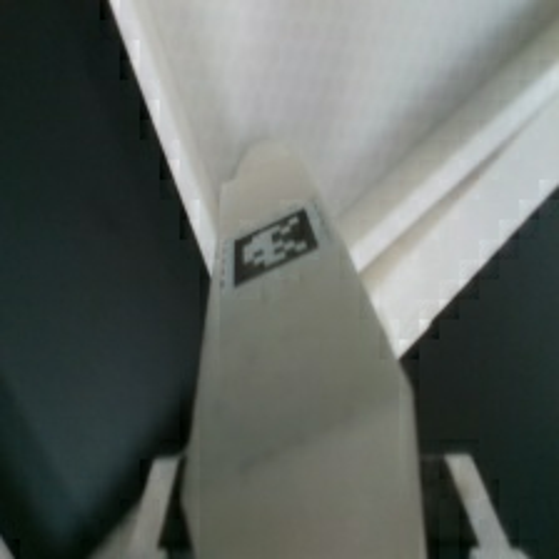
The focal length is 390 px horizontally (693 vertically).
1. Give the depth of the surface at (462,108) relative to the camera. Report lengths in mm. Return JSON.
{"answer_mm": 177}
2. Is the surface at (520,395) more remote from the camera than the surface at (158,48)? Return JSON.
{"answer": true}
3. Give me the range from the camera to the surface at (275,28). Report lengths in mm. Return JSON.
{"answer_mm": 165}
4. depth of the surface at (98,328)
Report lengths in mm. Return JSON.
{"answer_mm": 180}
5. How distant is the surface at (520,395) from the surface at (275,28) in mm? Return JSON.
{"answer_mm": 165}
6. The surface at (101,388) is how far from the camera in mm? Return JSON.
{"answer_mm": 184}
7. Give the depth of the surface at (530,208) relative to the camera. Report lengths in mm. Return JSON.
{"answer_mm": 163}
